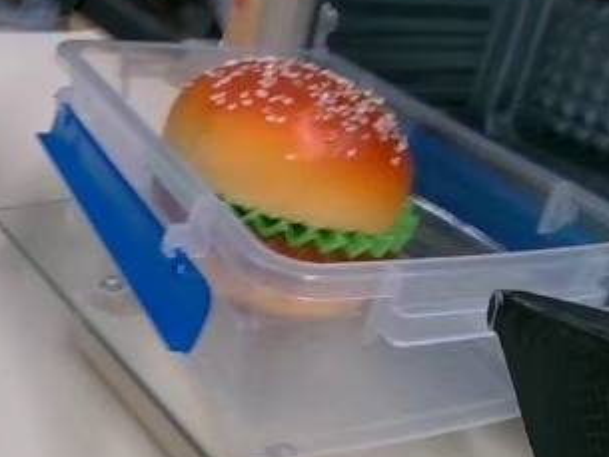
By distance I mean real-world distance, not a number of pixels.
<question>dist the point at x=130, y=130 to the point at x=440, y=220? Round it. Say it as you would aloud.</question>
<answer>Thirteen centimetres.</answer>
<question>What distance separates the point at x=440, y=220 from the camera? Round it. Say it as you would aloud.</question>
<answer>Thirty-one centimetres.</answer>
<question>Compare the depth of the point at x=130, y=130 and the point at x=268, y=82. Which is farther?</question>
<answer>The point at x=268, y=82.</answer>
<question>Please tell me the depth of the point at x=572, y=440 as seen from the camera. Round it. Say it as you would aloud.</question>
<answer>Nine centimetres.</answer>
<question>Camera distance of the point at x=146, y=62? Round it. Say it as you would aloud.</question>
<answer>Twenty-nine centimetres.</answer>
